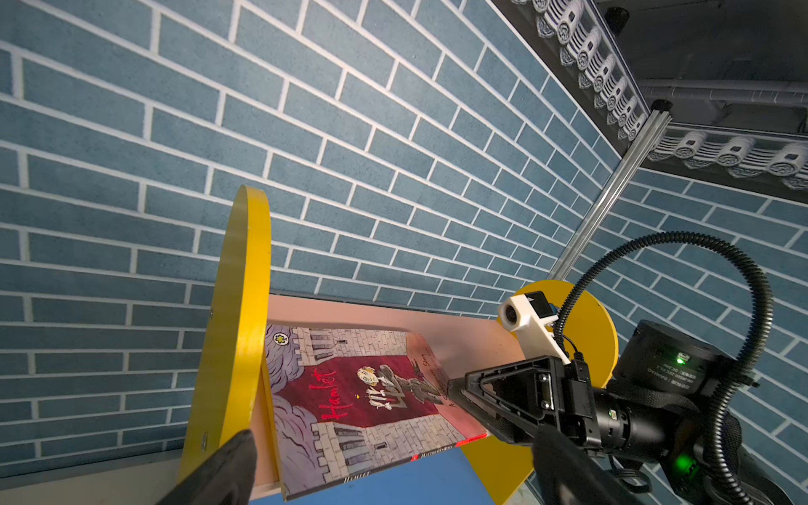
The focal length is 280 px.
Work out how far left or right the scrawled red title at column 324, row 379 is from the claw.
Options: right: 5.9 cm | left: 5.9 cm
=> left: 5.9 cm
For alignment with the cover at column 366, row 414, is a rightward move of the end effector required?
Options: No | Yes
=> No
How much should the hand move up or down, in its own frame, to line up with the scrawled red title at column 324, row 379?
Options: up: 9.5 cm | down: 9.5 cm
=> down: 9.5 cm
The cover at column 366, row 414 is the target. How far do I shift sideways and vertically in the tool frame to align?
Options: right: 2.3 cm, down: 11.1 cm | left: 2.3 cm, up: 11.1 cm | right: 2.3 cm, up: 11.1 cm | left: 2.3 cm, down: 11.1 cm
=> left: 2.3 cm, down: 11.1 cm
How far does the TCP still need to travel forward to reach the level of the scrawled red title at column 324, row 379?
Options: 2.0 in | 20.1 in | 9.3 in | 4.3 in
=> 4.3 in
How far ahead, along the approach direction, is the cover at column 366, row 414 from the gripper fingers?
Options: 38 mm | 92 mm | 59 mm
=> 92 mm
